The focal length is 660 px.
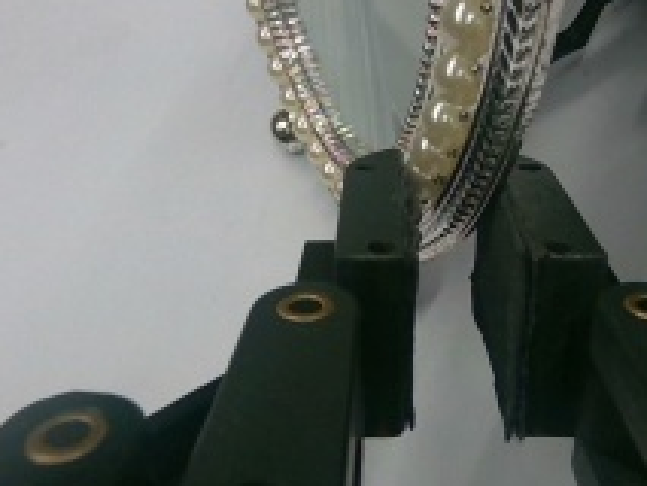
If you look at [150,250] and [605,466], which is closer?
[605,466]

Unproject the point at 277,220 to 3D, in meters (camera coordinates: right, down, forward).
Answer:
(-0.011, -0.006, 0.174)

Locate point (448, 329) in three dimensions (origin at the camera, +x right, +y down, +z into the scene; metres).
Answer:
(0.027, 0.019, 0.140)

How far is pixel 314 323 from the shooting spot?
0.074 metres

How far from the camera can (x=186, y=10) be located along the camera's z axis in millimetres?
238

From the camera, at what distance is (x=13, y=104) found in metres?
0.252

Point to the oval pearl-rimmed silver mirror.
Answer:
(396,22)

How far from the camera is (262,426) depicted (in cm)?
6.0

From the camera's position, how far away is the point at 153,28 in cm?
24.0

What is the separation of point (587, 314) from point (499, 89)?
0.031 metres

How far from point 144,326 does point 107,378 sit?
0.015 m

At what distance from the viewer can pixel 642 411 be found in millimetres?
60

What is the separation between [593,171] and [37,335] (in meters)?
0.151

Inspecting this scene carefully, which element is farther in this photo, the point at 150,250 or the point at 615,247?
the point at 150,250

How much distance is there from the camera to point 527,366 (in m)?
0.084

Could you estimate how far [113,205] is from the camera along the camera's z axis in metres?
0.203

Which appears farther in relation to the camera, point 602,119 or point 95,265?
point 95,265

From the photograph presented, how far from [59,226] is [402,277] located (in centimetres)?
15.3
